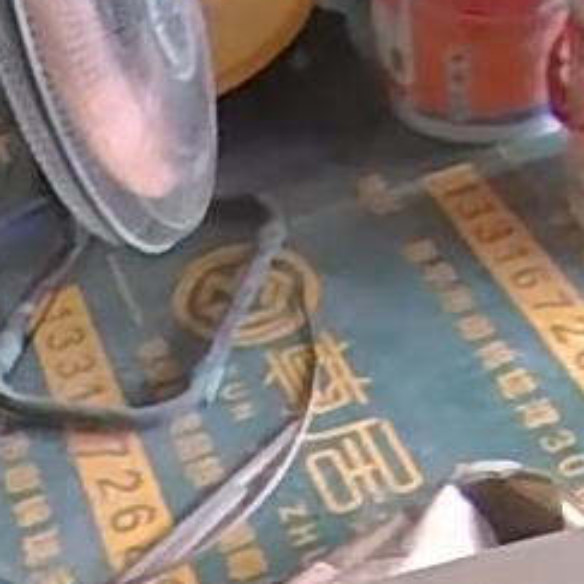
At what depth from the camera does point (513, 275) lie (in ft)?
4.95

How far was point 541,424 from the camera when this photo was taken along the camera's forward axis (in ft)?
4.34

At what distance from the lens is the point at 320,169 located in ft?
5.83

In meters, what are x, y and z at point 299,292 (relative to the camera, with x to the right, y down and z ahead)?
(0.008, 0.000, 1.478)

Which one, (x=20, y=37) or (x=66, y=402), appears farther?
(x=66, y=402)

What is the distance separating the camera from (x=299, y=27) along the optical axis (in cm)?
177.9

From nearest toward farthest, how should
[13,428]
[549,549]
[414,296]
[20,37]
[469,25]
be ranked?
1. [549,549]
2. [20,37]
3. [13,428]
4. [414,296]
5. [469,25]

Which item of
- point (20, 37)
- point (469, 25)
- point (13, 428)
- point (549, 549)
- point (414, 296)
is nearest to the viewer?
point (549, 549)

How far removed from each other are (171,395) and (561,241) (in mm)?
504

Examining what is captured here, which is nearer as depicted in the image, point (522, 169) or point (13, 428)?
point (13, 428)

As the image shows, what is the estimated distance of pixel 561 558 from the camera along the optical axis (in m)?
0.74

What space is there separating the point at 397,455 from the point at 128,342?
1.159 feet

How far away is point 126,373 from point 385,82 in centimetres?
54.5

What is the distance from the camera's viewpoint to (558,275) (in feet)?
4.89

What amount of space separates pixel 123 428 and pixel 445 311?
37.9 centimetres

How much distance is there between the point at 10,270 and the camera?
151.2 cm

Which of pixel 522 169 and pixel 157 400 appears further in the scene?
pixel 522 169

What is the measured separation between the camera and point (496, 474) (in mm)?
1146

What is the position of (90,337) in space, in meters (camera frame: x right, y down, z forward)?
(-0.218, 0.050, 1.459)

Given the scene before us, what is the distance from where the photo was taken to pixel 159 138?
4.014 feet

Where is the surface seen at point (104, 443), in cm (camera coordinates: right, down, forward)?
(-18.5, 15.0, 132.9)

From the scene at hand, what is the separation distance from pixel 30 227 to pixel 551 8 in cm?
65.6
